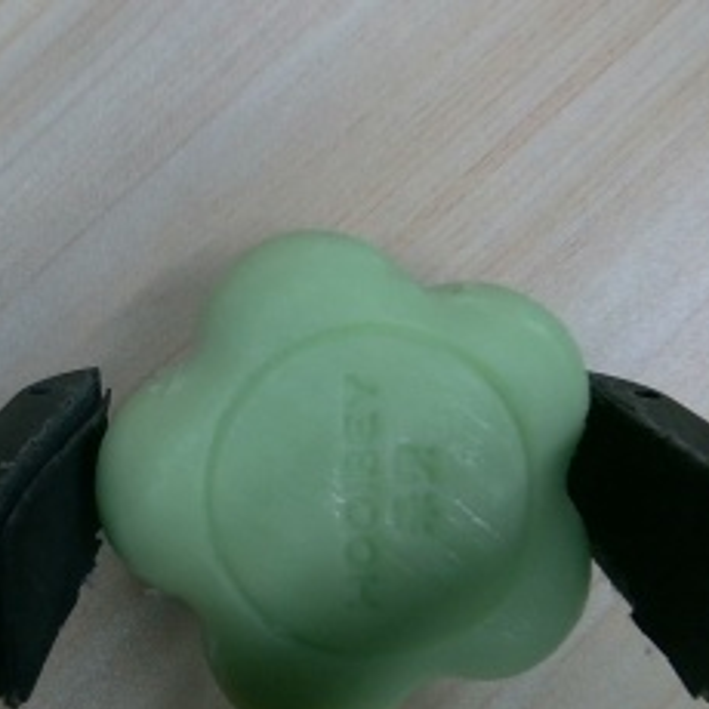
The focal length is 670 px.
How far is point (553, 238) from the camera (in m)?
0.116
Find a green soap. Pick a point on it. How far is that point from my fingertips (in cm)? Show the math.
Where the fingertips would meet: pixel (335, 408), depth ≈ 11.2 cm
Green soap: pixel (334, 463), depth ≈ 7.1 cm
Forward = object depth - fingertip depth = 7.1 - 11.2 = -4.1 cm
Right of the fingertips ≈ -0.4 cm
Down from the fingertips ≈ 0.3 cm
Total distance = √(forward² + right² + down²) = √((-4.1)² + (-0.4)² + 0.3²) = 4.1 cm
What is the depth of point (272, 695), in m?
0.074
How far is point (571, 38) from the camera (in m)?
0.118
